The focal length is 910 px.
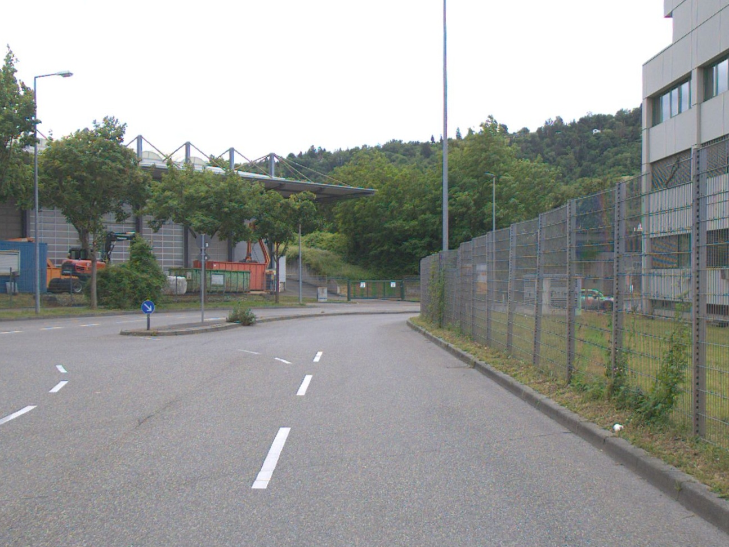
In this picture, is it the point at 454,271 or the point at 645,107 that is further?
the point at 645,107

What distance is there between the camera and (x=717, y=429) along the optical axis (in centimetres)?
794

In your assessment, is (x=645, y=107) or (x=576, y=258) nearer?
(x=576, y=258)

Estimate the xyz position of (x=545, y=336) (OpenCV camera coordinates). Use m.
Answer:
(2.96, 0.98, 14.80)

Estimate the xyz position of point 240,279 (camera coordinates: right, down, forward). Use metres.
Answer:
(-9.72, 0.48, 71.45)

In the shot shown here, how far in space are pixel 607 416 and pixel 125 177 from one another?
1766 inches

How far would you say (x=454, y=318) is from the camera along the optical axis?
93.1 feet

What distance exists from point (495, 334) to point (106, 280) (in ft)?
122

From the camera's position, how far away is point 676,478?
272 inches

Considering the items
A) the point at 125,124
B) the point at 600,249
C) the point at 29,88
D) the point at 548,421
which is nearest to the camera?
the point at 548,421

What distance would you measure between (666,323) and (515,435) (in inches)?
73.8

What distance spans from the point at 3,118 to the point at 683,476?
36.9m

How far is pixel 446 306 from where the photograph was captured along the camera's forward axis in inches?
1169

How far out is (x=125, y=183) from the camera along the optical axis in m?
49.2

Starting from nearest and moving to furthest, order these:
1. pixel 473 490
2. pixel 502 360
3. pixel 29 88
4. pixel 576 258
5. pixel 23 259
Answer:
1. pixel 473 490
2. pixel 576 258
3. pixel 502 360
4. pixel 29 88
5. pixel 23 259

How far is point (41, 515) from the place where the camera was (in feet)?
19.7

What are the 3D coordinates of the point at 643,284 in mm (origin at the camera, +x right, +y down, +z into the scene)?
(2960, 115, 9618)

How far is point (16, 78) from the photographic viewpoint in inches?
1708

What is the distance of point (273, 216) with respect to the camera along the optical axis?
6569 centimetres

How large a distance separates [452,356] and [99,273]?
121 ft

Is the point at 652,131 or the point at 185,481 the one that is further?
the point at 652,131

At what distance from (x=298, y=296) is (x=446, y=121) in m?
46.0

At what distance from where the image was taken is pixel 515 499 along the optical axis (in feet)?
21.9
